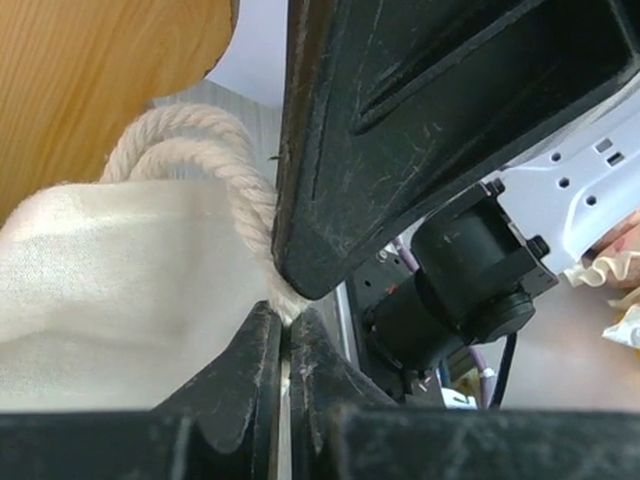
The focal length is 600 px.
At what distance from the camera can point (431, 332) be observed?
0.43 m

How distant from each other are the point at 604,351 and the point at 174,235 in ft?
2.18

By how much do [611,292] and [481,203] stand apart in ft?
1.61

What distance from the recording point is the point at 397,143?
0.12 metres

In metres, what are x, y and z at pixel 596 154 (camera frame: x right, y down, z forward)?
(0.162, -0.050, 0.360)

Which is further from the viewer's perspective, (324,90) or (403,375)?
(403,375)

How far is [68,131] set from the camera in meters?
0.17

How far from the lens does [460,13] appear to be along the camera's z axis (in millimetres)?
112

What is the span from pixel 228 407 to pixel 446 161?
0.224 feet

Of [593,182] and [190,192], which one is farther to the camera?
[593,182]

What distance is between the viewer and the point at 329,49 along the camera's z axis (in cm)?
10.7

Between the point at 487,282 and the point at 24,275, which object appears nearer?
the point at 24,275

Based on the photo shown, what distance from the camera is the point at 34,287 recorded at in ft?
0.42

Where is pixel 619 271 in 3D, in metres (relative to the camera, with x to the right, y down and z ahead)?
(0.352, 0.037, 0.720)

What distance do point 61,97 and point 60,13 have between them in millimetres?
25

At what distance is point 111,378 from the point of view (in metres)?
0.14

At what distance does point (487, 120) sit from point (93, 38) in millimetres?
103

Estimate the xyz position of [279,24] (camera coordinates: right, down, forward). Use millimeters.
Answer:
(-40, -213, 592)

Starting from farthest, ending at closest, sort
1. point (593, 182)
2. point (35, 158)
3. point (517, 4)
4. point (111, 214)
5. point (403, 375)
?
1. point (403, 375)
2. point (593, 182)
3. point (35, 158)
4. point (111, 214)
5. point (517, 4)

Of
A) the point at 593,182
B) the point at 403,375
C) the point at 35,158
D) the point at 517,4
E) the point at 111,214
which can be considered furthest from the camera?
the point at 403,375

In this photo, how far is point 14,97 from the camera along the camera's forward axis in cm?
16.7

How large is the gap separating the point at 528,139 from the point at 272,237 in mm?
54

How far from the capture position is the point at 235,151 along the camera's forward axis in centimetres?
13.8
